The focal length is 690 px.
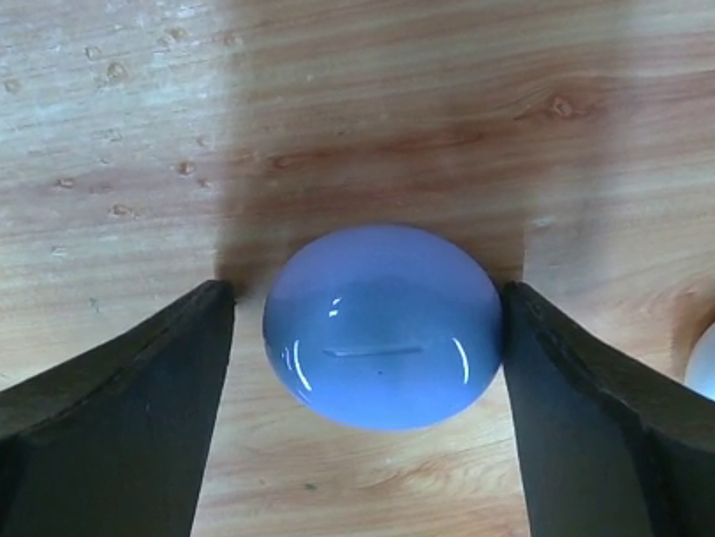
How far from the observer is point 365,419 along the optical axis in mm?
145

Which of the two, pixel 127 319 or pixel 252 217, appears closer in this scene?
pixel 252 217

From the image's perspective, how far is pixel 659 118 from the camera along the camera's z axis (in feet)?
0.40

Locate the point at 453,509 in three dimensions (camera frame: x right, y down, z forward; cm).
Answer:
(2.8, 7.0, 20.4)

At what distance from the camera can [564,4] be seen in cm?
10.9

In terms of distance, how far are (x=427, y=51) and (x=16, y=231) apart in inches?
3.72

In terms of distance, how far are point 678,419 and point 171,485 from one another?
0.08 metres

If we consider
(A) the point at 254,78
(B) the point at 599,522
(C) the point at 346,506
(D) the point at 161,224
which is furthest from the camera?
(C) the point at 346,506

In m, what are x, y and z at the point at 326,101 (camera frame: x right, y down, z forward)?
(-0.006, -0.030, 0.123)

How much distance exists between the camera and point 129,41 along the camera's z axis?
0.389 feet

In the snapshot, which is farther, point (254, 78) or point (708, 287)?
point (708, 287)

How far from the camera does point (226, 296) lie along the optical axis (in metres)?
0.15

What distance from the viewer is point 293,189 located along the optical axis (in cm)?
13.6

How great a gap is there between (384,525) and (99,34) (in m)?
0.16

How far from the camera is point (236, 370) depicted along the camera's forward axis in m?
0.17

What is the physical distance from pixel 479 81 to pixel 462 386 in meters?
0.06

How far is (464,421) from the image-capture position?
0.585 ft

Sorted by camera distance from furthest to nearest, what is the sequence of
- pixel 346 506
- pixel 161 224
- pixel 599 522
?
pixel 346 506 → pixel 161 224 → pixel 599 522

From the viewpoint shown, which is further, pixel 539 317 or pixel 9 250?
pixel 9 250

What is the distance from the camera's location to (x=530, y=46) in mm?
114

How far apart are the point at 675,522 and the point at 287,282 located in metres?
0.09

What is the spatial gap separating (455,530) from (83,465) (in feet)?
0.50

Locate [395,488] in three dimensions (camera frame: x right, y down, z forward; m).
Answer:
(0.011, 0.062, 0.199)
